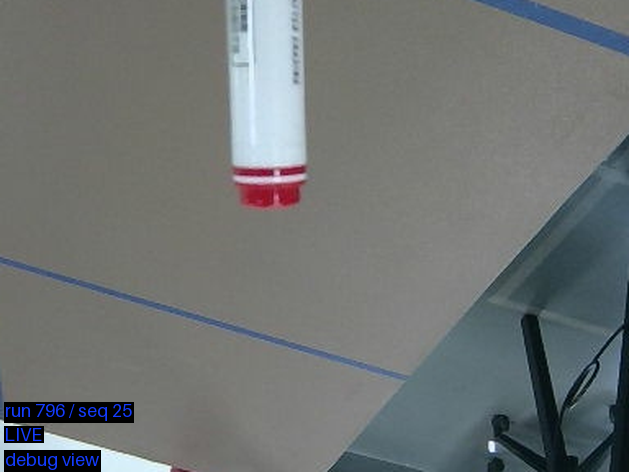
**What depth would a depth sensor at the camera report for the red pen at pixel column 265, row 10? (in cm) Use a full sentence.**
The scene depth at the red pen at pixel column 265, row 10 is 14.7 cm.

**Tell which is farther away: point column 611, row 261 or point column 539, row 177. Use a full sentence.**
Of point column 611, row 261 and point column 539, row 177, the one farther from the camera is point column 611, row 261.

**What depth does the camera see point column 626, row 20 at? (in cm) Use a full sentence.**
The camera sees point column 626, row 20 at a depth of 38.4 cm.

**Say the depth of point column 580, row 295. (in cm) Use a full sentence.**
The estimated depth of point column 580, row 295 from the camera is 197.0 cm.

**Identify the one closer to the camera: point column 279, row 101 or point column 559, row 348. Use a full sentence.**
Of point column 279, row 101 and point column 559, row 348, the one in front from the camera's view is point column 279, row 101.

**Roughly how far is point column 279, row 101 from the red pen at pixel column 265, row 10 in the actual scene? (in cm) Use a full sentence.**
The actual distance between point column 279, row 101 and the red pen at pixel column 265, row 10 is close to 1.7 cm.

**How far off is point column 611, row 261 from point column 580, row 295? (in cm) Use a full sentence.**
The real-world distance between point column 580, row 295 and point column 611, row 261 is approximately 16.0 cm.

